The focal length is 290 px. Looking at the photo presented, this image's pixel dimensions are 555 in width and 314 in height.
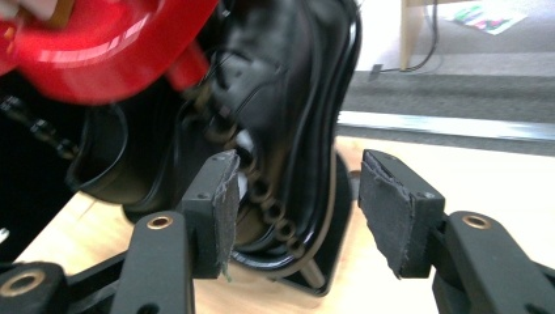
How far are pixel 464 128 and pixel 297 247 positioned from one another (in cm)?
121.8

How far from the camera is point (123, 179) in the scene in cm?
27.6

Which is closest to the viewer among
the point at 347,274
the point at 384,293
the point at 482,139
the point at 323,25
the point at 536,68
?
the point at 323,25

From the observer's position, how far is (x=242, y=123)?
22.3cm

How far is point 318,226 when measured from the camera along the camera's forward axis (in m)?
0.244

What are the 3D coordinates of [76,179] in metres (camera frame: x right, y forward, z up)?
(-0.191, 0.269, -0.022)

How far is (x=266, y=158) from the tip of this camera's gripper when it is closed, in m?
0.114

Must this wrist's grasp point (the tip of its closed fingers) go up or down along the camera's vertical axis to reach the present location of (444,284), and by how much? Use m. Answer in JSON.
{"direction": "down", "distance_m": 0.024}

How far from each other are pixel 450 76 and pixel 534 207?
129.9 cm

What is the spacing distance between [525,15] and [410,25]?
24.64 inches

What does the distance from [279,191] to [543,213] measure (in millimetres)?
290

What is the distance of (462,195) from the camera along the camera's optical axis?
33.8 cm

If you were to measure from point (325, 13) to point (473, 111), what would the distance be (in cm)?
124.2

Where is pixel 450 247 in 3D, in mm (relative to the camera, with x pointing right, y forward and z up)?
(39, 63, -20)

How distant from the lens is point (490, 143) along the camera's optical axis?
1.099 meters

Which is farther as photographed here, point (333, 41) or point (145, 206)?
point (145, 206)

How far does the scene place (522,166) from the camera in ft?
1.099

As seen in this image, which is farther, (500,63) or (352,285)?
(500,63)

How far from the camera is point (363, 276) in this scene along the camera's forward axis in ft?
1.039

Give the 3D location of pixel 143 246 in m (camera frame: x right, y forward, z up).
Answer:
(-0.028, 0.060, -0.019)

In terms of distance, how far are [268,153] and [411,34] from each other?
62.62 inches

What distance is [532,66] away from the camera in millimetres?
1265

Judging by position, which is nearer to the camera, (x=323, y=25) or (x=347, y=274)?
(x=323, y=25)

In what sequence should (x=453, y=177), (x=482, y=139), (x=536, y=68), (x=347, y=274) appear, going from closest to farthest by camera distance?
(x=347, y=274) < (x=453, y=177) < (x=482, y=139) < (x=536, y=68)

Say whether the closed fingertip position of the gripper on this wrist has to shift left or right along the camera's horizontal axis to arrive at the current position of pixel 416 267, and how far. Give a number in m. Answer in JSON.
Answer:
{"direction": "right", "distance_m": 0.028}

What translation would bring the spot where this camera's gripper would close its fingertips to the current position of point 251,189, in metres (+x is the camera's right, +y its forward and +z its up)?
(-0.027, 0.100, -0.018)

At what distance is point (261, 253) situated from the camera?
0.839 ft
